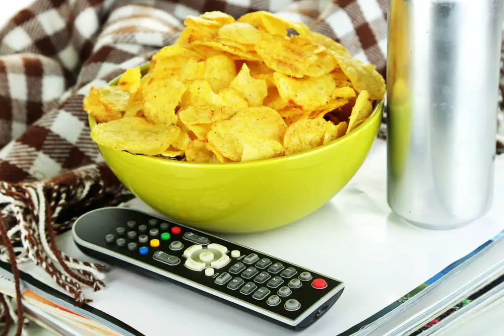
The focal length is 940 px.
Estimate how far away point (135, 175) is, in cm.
57.6
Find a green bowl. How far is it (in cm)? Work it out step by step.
Location: (244, 184)
Edges: (133, 194), (357, 170)
Apparent span = sqrt((357 - 133)**2 + (194 - 170)**2) = 225 px
True span ~ 13.6 cm
Depth = focal length * true span / apparent span = 940 * 13.6 / 225 = 56.8 cm
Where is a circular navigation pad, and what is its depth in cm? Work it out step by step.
Location: (206, 257)
Edges: (185, 257), (228, 256)
Apparent span = sqrt((228 - 185)**2 + (257 - 256)**2) = 43 px
True span ~ 2.5 cm
Depth = focal length * true span / apparent span = 940 * 2.5 / 43 = 54.7 cm
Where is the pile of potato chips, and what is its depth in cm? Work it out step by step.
Location: (237, 94)
Edges: (85, 110), (380, 76)
Apparent span = sqrt((380 - 85)**2 + (110 - 76)**2) = 297 px
True span ~ 18.7 cm
Depth = focal length * true span / apparent span = 940 * 18.7 / 297 = 59.2 cm
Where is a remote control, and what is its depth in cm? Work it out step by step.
Location: (207, 266)
Edges: (76, 221), (332, 304)
Apparent span = sqrt((332 - 76)**2 + (304 - 221)**2) = 269 px
True span ~ 15.6 cm
Depth = focal length * true span / apparent span = 940 * 15.6 / 269 = 54.5 cm
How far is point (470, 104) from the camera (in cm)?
55.1
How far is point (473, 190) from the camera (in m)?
0.574
